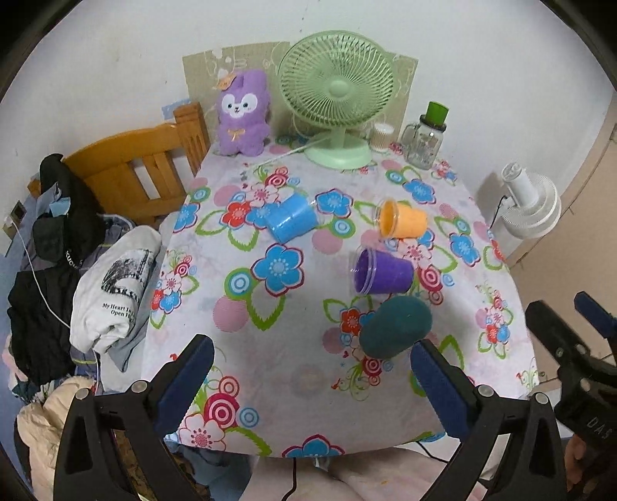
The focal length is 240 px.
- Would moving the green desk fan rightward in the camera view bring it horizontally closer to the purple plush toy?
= no
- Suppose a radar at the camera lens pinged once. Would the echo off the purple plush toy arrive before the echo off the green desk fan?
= no
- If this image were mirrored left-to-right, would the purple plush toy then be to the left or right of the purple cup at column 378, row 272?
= right
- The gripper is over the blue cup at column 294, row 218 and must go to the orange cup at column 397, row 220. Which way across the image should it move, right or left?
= right
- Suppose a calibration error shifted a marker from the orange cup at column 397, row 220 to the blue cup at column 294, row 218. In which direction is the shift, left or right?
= left
